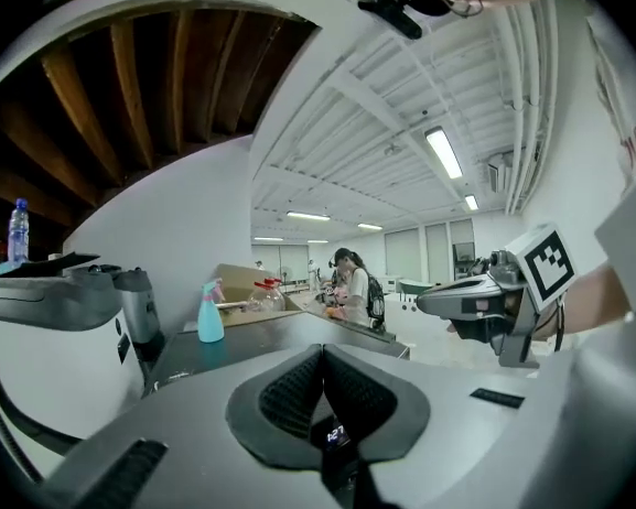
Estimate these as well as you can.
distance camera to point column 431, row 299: 0.160 m
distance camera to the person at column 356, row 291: 1.550 m
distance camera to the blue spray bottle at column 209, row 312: 0.460 m
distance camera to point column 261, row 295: 0.976 m
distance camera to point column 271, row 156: 2.125 m
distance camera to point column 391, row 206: 4.036 m
